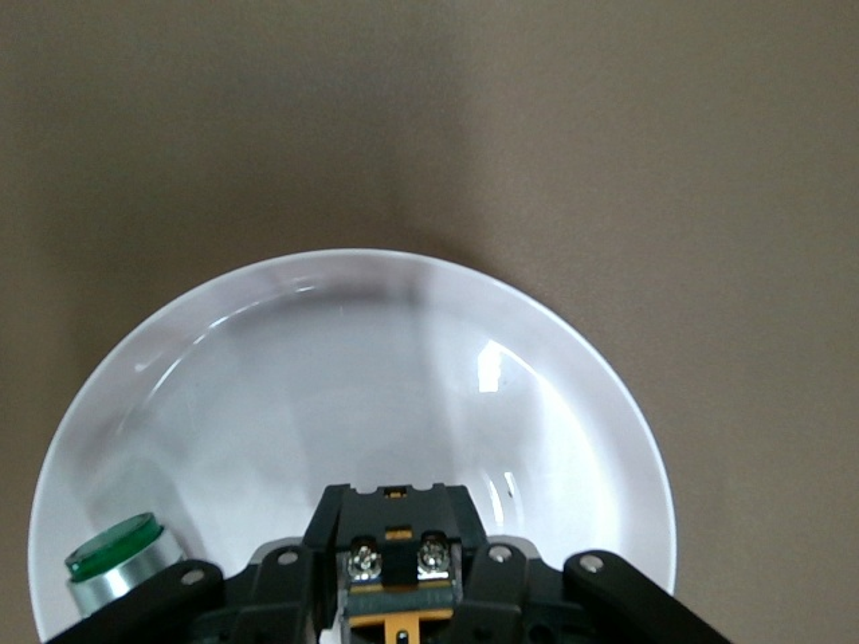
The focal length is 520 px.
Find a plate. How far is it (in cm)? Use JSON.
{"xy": [305, 372], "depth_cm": 15.1}
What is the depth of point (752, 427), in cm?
16.8
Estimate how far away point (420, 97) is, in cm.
15.0
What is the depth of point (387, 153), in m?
0.152
